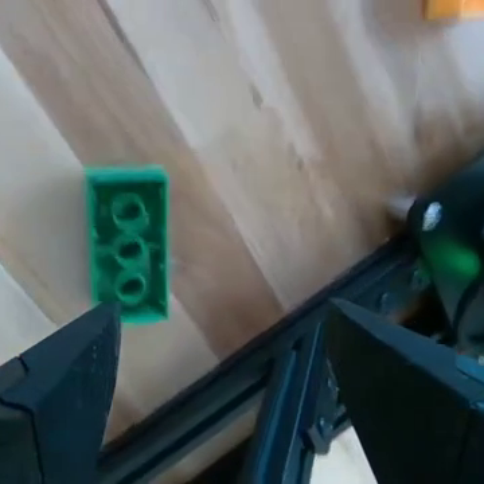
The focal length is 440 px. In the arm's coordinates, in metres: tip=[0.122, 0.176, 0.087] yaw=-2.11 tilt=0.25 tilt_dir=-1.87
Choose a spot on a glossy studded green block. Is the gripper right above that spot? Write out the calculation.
Glossy studded green block: pixel (128, 190)
Going straight down, the gripper lands at: (164, 231)
Gap right in the picture ≈ -0.014 m
Gap up in the picture ≈ 0.018 m
Picture right, in the arm's axes = (cos(yaw), sin(yaw)) = (cos(-2.11), sin(-2.11)) = (-0.513, -0.858)
Picture up, in the arm's axes = (-sin(yaw), cos(yaw)) = (0.858, -0.513)
Move = gap right × picture right + gap up × picture up = -0.014 × (-0.513, -0.858) + 0.018 × (0.858, -0.513) = (0.023, 0.003) m
Target = tip + move = (0.122, 0.176) + (0.023, 0.003) = (0.145, 0.179) m
Length of the move = √(0.023² + 0.003²) = 0.023 m
Lined up (within 0.02 m)? 0.023 ≥ 0.02, so no
